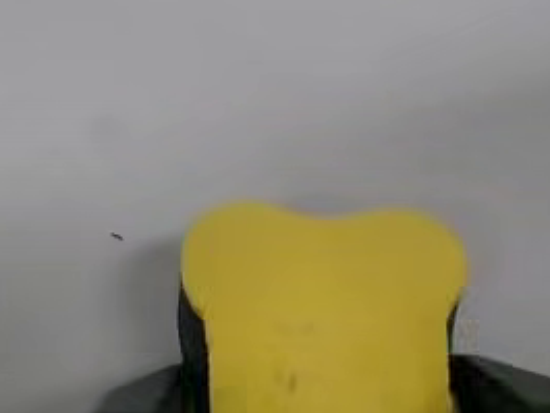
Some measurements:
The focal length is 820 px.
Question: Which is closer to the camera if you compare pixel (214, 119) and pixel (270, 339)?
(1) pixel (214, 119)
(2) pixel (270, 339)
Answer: 2

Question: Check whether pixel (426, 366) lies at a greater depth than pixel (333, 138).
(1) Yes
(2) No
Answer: 2

